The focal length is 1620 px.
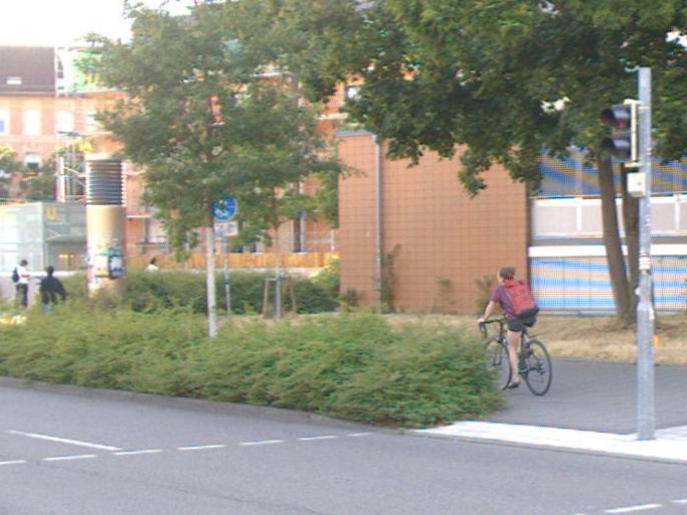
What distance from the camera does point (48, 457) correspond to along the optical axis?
51.7 feet

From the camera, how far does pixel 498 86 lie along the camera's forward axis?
2584 centimetres

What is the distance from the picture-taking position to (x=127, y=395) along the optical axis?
23.3 metres

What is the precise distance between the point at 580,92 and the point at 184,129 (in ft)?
18.7

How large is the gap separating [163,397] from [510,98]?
28.8 feet

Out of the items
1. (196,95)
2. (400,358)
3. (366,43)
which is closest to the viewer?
(400,358)

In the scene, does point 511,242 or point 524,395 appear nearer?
point 524,395

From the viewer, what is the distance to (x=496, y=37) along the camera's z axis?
70.8ft

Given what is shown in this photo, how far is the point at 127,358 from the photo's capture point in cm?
2352

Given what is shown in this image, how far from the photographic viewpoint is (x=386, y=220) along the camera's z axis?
4540 centimetres

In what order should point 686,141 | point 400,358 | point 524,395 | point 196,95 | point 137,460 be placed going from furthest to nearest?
1. point 686,141
2. point 196,95
3. point 524,395
4. point 400,358
5. point 137,460

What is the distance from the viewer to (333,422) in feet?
61.5

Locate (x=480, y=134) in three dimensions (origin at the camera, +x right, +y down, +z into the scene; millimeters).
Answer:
(2409, -2073, 28693)

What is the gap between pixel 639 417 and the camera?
57.2 feet

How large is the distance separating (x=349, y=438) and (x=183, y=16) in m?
8.16

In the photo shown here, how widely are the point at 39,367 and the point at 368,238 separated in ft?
68.0

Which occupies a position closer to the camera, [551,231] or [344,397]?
[344,397]

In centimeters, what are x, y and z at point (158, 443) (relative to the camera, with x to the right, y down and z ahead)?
(-185, 179, 1687)

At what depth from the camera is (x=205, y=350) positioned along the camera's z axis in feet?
75.8

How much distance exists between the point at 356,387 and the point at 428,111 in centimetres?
1055

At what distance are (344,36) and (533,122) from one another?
3.41 meters

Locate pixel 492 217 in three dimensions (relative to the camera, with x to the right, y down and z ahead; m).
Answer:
(3.93, -1.00, 43.13)

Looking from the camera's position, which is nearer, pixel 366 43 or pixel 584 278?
pixel 366 43
